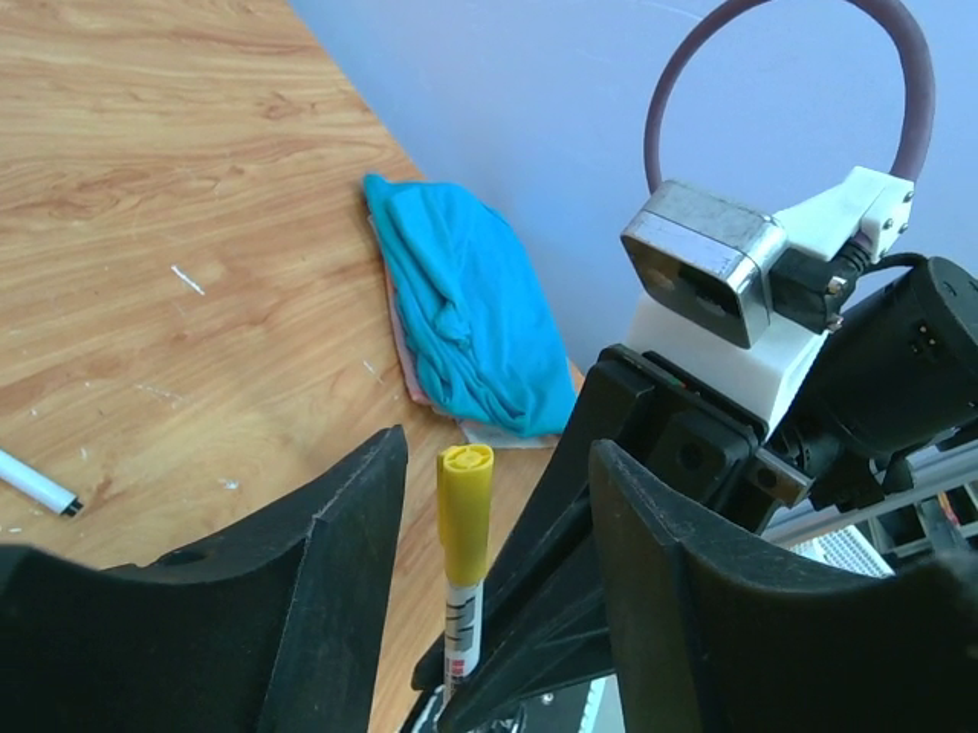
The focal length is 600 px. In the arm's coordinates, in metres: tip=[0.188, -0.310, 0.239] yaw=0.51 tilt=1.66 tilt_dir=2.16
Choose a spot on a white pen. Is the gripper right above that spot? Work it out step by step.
White pen: at (22, 477)
Going straight down, the gripper lands at: (148, 678)
Error right in the image ≈ -0.088 m
Error up in the image ≈ 0.060 m
Image right, in the arm's axes = (cos(yaw), sin(yaw)) = (cos(0.51), sin(0.51)) = (0.873, 0.488)
Image up, in the arm's axes = (-sin(yaw), cos(yaw)) = (-0.488, 0.873)
Move = error right × image right + error up × image up = -0.088 × (0.873, 0.488) + 0.060 × (-0.488, 0.873) = (-0.106, 0.009) m
Target = tip + move = (0.188, -0.310) + (-0.106, 0.009) = (0.082, -0.301) m
Distance to move = √((-0.106)² + 0.009²) = 0.106 m
Lined up (within 0.02 m)? 0.106 ≥ 0.02, so no
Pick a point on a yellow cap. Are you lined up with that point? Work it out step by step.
Yellow cap: at (463, 464)
Going straight down, the gripper lands at: (148, 678)
Error right in the image ≈ -0.012 m (measured parallel to the ground, though from here the point appears right of the landing spot)
Error up in the image ≈ -0.013 m (measured parallel to the ground, though from here the point appears above the landing spot)
Image right, in the arm's axes = (cos(yaw), sin(yaw)) = (cos(0.51), sin(0.51)) = (0.873, 0.488)
Image up, in the arm's axes = (-sin(yaw), cos(yaw)) = (-0.488, 0.873)
Move = error right × image right + error up × image up = -0.012 × (0.873, 0.488) + (-0.013) × (-0.488, 0.873) = (-0.004, -0.017) m
Target = tip + move = (0.188, -0.310) + (-0.004, -0.017) = (0.184, -0.327) m
Distance to move = √((-0.004)² + (-0.017)²) = 0.017 m
Lined up (within 0.02 m)? 0.017 < 0.02, so yes
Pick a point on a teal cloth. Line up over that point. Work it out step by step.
Teal cloth: at (480, 332)
Going straight down, the gripper lands at: (148, 678)
Error right in the image ≈ 0.149 m
Error up in the image ≈ 0.340 m
Image right, in the arm's axes = (cos(yaw), sin(yaw)) = (cos(0.51), sin(0.51)) = (0.873, 0.488)
Image up, in the arm's axes = (-sin(yaw), cos(yaw)) = (-0.488, 0.873)
Move = error right × image right + error up × image up = 0.149 × (0.873, 0.488) + 0.340 × (-0.488, 0.873) = (-0.036, 0.370) m
Target = tip + move = (0.188, -0.310) + (-0.036, 0.370) = (0.152, 0.060) m
Distance to move = √((-0.036)² + 0.370²) = 0.372 m
Already lined up (within 0.02 m)? 0.372 ≥ 0.02, so no
